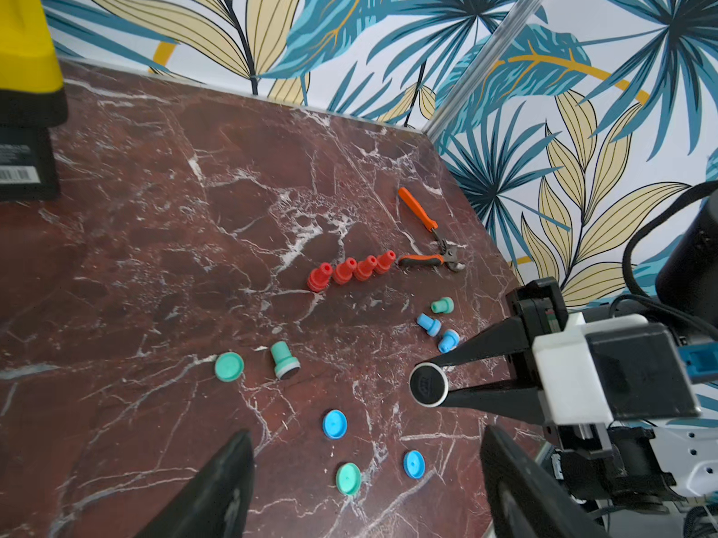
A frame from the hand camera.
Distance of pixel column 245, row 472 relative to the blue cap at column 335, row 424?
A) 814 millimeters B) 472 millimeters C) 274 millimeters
C)
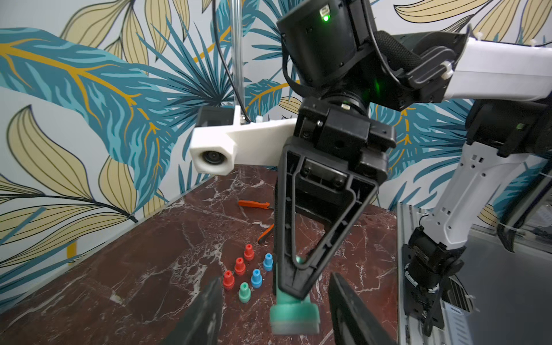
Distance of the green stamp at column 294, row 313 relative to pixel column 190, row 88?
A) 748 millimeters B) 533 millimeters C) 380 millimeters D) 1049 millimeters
A)
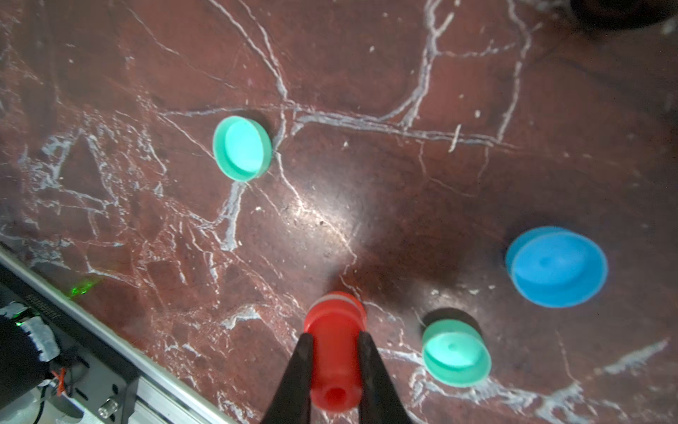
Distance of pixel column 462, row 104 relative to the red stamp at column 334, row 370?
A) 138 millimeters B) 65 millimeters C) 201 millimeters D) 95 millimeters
D)
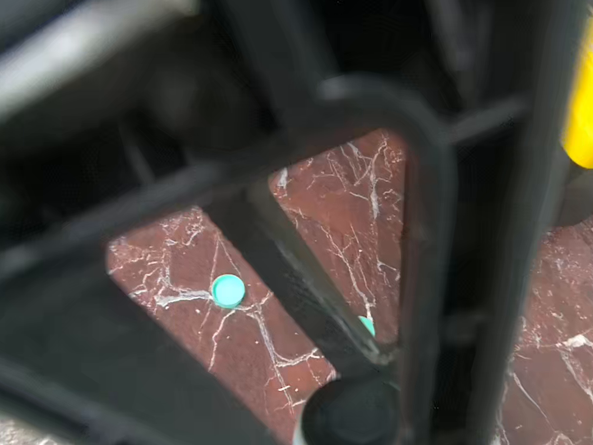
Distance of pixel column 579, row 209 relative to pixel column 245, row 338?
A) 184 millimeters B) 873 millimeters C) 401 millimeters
C)
